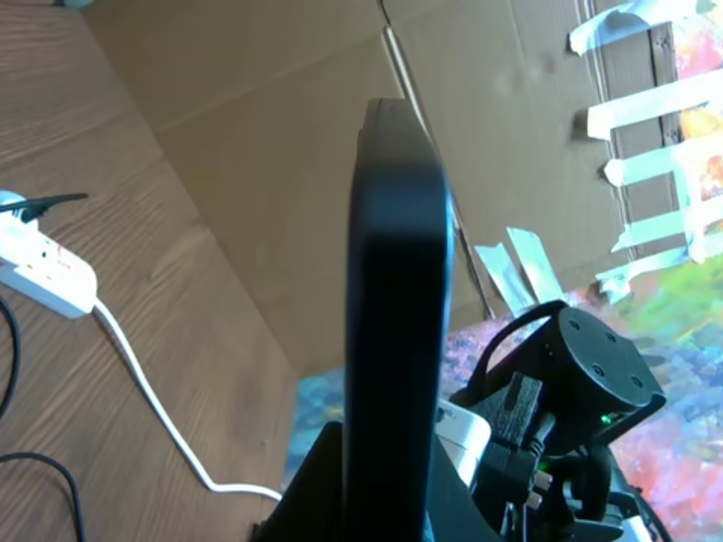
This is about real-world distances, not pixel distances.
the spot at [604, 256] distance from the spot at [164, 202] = 0.832 meters
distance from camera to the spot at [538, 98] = 0.833 meters
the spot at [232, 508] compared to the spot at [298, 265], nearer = the spot at [232, 508]
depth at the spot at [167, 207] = 0.811 meters
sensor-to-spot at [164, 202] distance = 0.804 meters
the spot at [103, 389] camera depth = 0.534 meters
